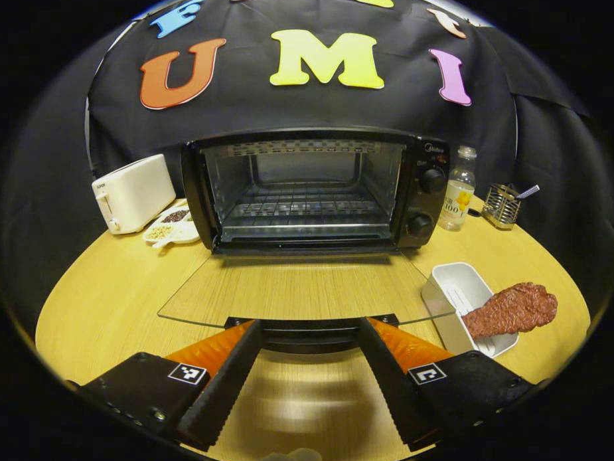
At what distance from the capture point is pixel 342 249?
11.03 inches

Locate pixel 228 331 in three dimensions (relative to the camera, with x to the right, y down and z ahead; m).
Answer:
(-0.053, 0.075, 0.119)

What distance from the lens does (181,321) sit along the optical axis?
0.199 m

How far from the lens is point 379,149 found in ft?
0.744

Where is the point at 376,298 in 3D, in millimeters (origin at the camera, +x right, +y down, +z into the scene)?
(83, 92, 231)

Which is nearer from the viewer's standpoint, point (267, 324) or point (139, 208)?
point (267, 324)

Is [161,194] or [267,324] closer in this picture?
[267,324]

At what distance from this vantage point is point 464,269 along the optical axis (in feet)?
0.682

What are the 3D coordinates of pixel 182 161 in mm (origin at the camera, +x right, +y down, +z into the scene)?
(-156, -97, 218)

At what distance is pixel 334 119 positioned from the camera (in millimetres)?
524

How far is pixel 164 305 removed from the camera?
216mm

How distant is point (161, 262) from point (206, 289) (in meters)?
0.125

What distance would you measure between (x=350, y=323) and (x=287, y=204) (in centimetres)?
26.6

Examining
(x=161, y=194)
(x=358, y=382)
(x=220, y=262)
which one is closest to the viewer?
(x=358, y=382)

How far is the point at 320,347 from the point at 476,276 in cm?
20.1

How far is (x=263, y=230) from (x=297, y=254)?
0.061m

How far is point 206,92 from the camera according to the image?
436 mm

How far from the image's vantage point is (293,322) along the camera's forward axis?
0.145 meters

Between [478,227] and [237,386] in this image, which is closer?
[237,386]

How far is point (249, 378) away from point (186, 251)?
259mm

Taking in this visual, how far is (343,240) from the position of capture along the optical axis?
11.02 inches

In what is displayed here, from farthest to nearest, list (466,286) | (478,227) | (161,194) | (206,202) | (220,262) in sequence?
1. (161,194)
2. (478,227)
3. (220,262)
4. (206,202)
5. (466,286)

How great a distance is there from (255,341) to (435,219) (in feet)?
0.888
